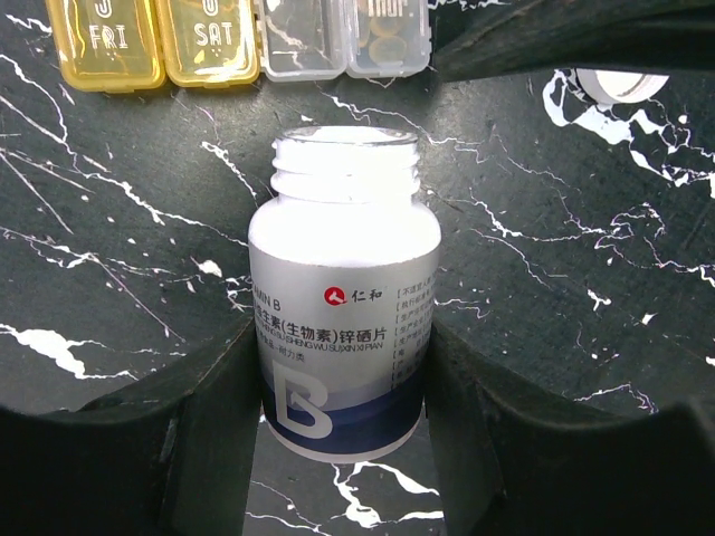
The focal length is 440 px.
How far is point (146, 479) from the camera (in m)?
0.062
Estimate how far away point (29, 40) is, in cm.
14.4
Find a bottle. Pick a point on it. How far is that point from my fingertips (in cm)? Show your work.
Where the fingertips would meet: at (344, 327), depth: about 14.9 cm
Bottle: at (343, 248), depth: about 9.5 cm
Ahead = object depth - fingertip depth = 9.5 - 14.9 = -5.4 cm
Right of the fingertips: about 0.1 cm
Down from the fingertips: about -2.4 cm
Total distance = sqrt(ahead^2 + right^2 + down^2) = sqrt((-5.4)^2 + 0.1^2 + (-2.4)^2) = 5.9 cm
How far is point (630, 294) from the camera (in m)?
0.220
